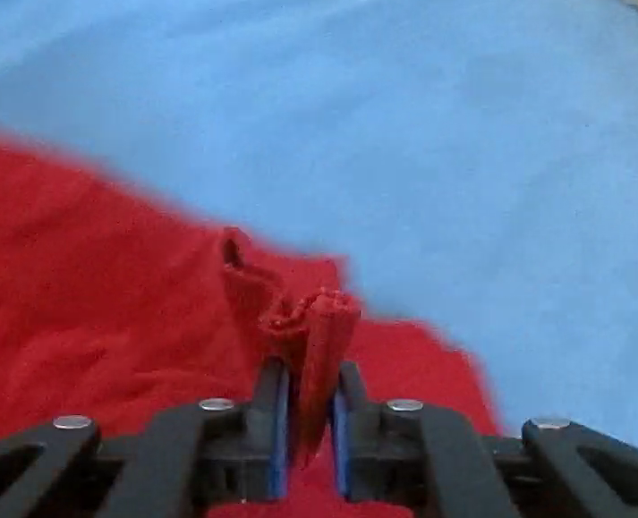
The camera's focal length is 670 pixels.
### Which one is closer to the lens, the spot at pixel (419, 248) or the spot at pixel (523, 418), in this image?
spot at pixel (523, 418)

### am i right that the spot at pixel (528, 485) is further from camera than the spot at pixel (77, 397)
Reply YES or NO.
NO

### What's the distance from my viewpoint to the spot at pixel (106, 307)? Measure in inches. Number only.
10.9

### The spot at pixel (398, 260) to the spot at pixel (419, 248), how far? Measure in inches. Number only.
0.8

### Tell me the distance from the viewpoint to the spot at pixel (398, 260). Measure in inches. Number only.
14.3

